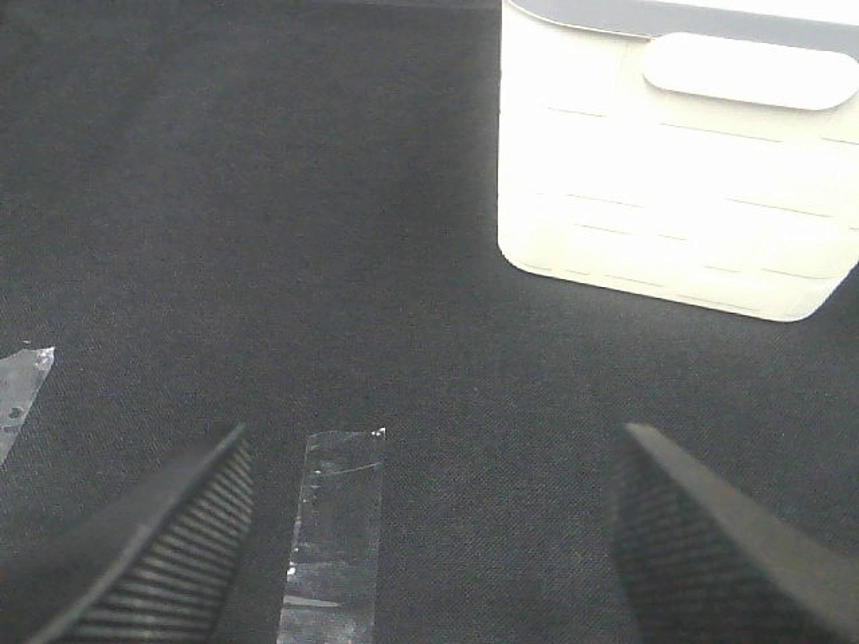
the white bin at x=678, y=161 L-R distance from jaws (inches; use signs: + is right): 5.2
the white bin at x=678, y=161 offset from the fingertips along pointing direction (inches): 9.5
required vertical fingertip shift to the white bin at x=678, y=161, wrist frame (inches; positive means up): 0.6
